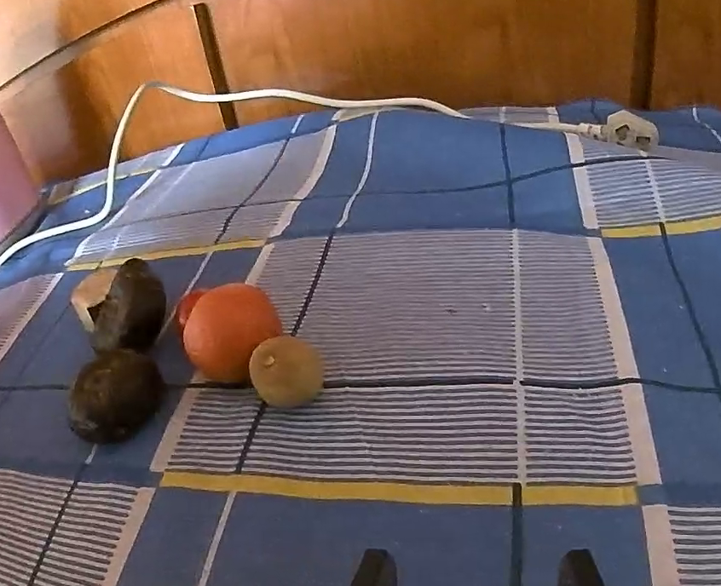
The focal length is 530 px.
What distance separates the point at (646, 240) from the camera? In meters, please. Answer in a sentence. From the lens, the point at (646, 240) is about 0.234 meters away.
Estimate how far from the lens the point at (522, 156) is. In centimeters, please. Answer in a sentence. Looking through the camera, the point at (522, 156) is about 29.1 centimeters away.
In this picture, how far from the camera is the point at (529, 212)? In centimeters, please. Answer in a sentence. The z-distance from the camera to the point at (529, 212) is 27.2 centimeters.
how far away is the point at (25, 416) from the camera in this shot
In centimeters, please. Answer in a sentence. The distance from the camera to the point at (25, 416) is 22.5 centimeters.
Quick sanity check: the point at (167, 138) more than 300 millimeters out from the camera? yes
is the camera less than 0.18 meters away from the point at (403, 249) no
